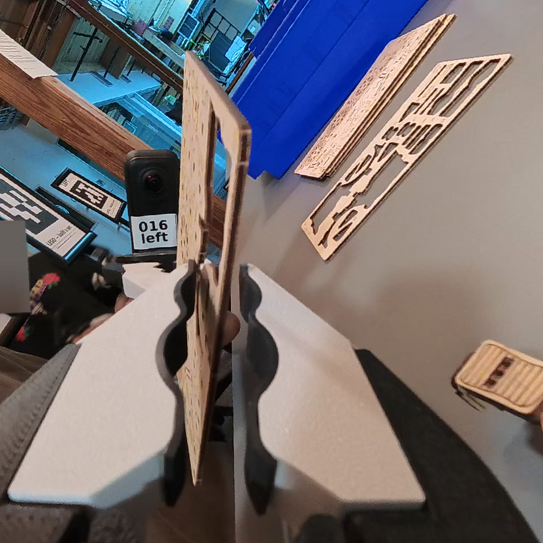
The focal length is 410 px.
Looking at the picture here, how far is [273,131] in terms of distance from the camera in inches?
20.88

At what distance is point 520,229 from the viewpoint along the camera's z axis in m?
0.195

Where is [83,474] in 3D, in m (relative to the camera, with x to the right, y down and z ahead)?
(-0.031, 0.033, 0.060)

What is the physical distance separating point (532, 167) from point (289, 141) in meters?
0.362

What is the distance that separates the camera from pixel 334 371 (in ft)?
0.290

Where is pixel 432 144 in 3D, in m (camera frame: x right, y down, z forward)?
(0.101, -0.082, 0.296)

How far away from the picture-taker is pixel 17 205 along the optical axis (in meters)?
0.829

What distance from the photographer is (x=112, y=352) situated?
0.087m

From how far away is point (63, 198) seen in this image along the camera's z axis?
9.840ft

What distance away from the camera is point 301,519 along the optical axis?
0.230ft

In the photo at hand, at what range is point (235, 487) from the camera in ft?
0.771

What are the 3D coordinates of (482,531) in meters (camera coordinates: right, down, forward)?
(0.030, 0.038, 0.061)

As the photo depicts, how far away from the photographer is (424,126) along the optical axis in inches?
12.50
